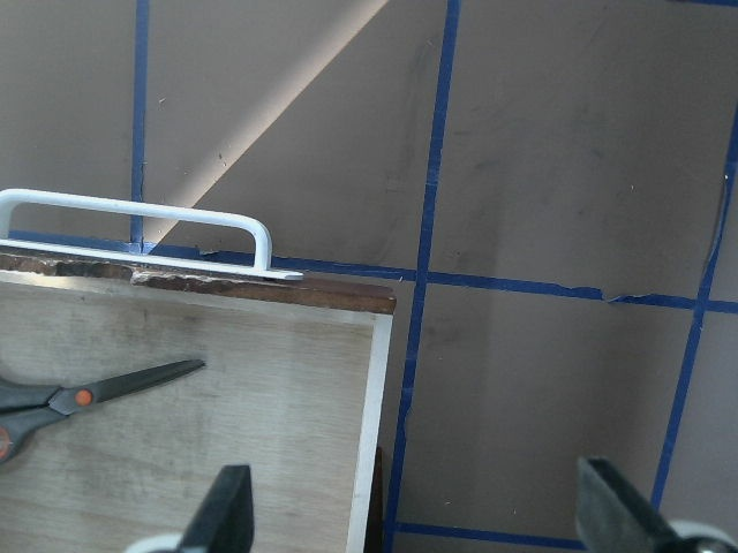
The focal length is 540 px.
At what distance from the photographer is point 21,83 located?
430mm

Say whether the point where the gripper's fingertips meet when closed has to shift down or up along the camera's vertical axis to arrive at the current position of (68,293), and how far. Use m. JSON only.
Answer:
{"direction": "up", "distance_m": 0.048}

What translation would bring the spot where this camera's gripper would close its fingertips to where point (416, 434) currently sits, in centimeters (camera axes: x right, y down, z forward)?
(2.9, 8.1, 31.5)

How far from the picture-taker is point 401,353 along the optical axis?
462 mm

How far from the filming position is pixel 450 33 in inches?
16.29

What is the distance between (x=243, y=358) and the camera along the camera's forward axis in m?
0.35

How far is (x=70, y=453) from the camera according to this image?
1.166ft

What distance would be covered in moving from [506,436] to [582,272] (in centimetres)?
15.8

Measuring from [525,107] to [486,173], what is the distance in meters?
0.06

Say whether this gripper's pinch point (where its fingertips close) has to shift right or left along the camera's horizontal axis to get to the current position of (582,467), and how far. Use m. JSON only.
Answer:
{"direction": "right", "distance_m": 0.044}

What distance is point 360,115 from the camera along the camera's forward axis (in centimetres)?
42.7

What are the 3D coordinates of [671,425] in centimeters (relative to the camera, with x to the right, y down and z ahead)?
(26.4, 12.9, 46.7)

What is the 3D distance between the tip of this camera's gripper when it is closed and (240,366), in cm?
21.2

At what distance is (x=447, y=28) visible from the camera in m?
0.41

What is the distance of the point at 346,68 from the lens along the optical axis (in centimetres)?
42.1

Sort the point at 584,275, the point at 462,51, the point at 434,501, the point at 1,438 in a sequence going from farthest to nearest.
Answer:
the point at 434,501
the point at 584,275
the point at 462,51
the point at 1,438

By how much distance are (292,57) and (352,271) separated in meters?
0.18

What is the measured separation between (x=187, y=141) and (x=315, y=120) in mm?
106

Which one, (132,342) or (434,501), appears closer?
(132,342)

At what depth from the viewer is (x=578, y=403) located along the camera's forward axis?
46.6 centimetres

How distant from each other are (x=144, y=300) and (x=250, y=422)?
0.11 metres

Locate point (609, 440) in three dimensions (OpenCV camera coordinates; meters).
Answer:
(0.211, 0.143, 0.471)

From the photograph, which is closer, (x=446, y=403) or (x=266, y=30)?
(x=266, y=30)

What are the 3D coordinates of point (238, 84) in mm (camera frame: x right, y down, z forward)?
(-105, -154, 425)

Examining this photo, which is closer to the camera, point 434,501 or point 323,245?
point 323,245

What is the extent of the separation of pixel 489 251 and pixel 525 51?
0.520 feet

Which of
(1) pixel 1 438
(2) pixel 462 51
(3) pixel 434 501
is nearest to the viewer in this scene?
(1) pixel 1 438
